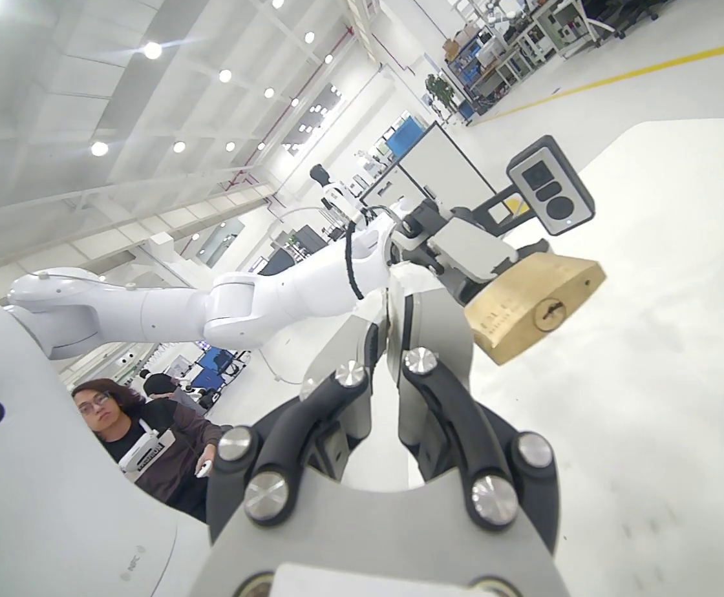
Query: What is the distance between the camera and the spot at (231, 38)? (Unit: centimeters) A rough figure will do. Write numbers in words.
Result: three hundred eighty-three centimetres
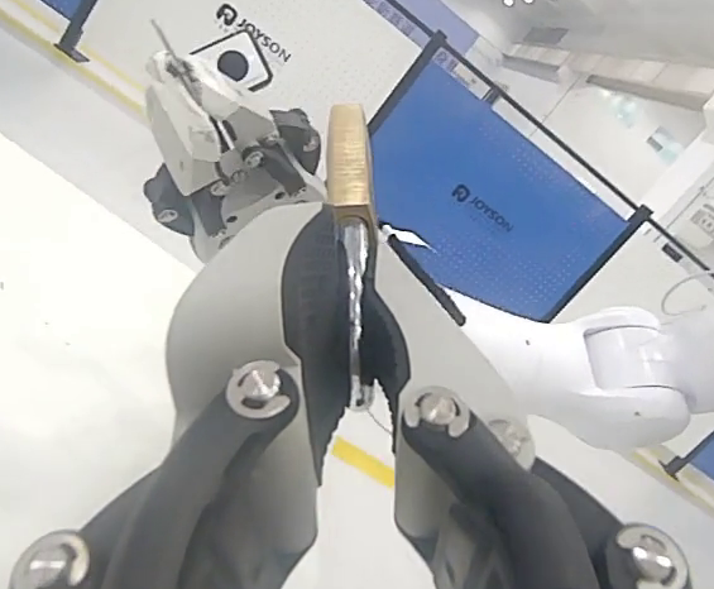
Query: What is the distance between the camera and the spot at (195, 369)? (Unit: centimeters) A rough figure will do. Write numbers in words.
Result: ten centimetres
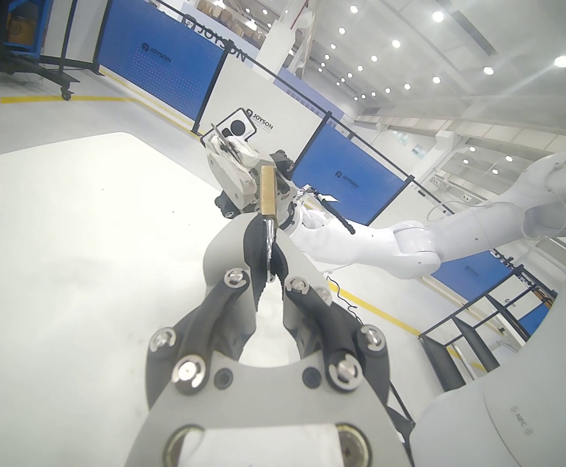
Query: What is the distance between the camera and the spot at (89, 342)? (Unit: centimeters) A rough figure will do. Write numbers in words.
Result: twenty-two centimetres
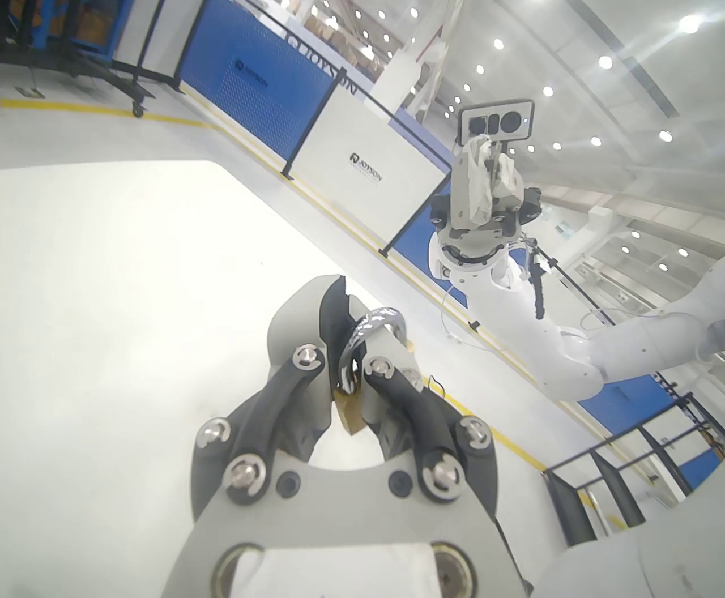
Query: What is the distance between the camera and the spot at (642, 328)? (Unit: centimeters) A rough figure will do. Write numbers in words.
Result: thirty-nine centimetres
